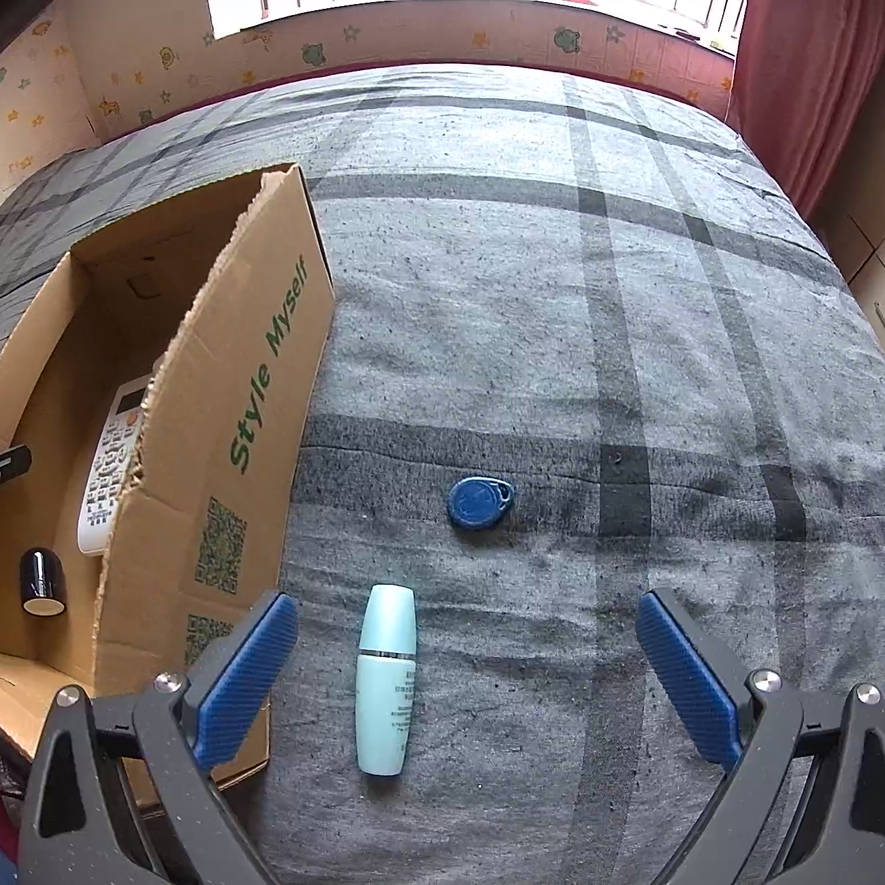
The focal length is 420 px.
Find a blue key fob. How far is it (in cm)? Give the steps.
Location: (478, 502)
Edges: (447, 503), (512, 503)
Apparent size = 512 - 447 = 65 px
True size: about 3.2 cm
Distance from the camera = focal length * true size / apparent size = 420 * 3.2 / 65 = 20.7 cm
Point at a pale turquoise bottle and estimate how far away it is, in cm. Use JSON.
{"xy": [388, 637], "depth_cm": 16.7}
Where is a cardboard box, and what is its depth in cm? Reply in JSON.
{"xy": [237, 327], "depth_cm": 14.4}
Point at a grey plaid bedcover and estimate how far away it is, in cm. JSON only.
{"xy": [585, 302], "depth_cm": 27.1}
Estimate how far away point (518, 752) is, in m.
0.160
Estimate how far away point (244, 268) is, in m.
0.142
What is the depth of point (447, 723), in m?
0.166
